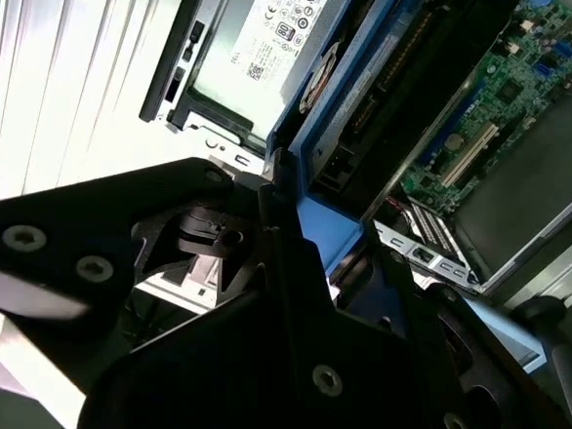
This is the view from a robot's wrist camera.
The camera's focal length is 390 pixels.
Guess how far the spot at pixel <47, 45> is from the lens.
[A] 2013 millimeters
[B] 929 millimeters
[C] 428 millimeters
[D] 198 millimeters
[C]
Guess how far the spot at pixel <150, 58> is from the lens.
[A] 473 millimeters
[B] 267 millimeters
[B]
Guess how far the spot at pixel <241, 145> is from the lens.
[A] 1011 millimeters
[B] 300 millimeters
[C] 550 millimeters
[B]
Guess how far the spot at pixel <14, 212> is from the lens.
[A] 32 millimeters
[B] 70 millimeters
[B]
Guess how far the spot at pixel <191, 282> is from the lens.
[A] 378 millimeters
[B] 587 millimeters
[B]
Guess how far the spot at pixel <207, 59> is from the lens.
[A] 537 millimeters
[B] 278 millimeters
[B]
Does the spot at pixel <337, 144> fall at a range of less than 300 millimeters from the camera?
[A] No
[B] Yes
[B]
